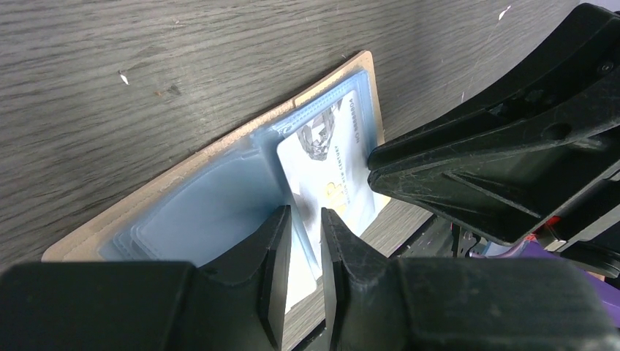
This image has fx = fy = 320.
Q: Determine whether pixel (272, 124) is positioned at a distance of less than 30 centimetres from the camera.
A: Yes.
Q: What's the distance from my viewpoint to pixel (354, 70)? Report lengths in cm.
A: 16.0 centimetres.
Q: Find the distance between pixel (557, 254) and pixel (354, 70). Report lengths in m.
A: It's about 0.303 metres.
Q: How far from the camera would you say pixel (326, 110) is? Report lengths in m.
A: It's 0.148 metres away.
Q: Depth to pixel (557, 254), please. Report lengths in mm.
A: 314 millimetres, roughly.
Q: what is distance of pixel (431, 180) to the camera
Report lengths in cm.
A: About 15.3 centimetres from the camera.
